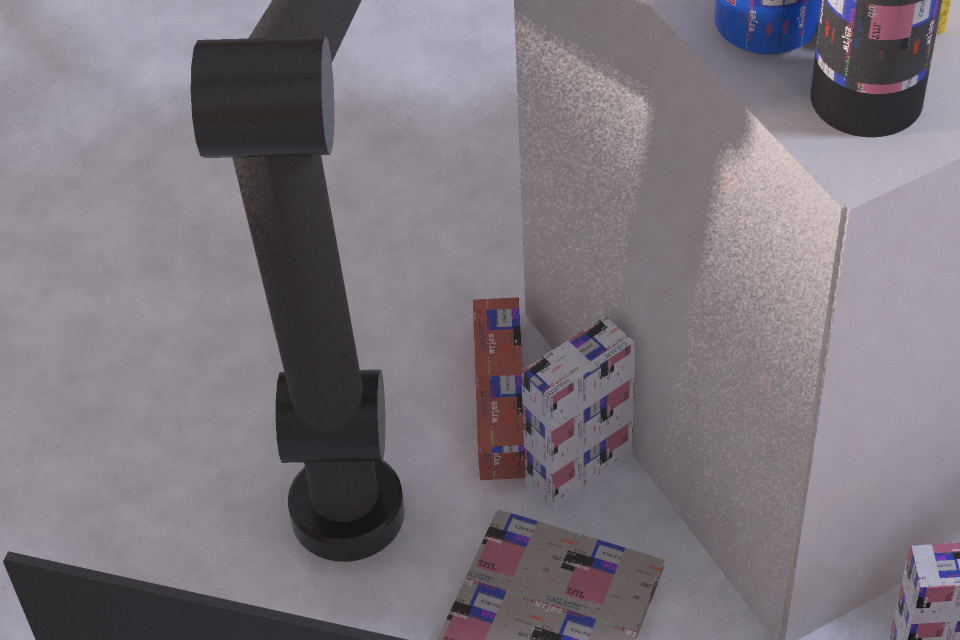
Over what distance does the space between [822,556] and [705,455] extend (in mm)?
132

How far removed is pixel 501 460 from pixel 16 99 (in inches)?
29.56

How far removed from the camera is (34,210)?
6.794 ft

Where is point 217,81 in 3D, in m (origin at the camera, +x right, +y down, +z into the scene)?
(-0.171, -0.156, 1.289)

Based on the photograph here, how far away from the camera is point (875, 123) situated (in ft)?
4.29

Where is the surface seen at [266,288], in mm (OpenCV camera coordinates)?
(-161, -24, 1492)

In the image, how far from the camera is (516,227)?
202.7cm

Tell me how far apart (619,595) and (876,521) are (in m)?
0.24

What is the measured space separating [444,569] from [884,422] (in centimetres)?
45.2

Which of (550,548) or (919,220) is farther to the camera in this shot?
(550,548)

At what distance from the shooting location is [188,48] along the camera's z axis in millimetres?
2222

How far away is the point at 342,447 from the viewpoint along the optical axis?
166.0cm

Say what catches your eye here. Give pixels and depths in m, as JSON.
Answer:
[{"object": "box", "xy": [578, 412], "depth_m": 1.715}]

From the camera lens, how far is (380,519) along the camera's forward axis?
1.76m

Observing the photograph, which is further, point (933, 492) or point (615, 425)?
point (615, 425)

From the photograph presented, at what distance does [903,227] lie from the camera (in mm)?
1325

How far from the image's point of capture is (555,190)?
1.74 metres

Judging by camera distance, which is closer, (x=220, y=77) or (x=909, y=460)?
(x=220, y=77)
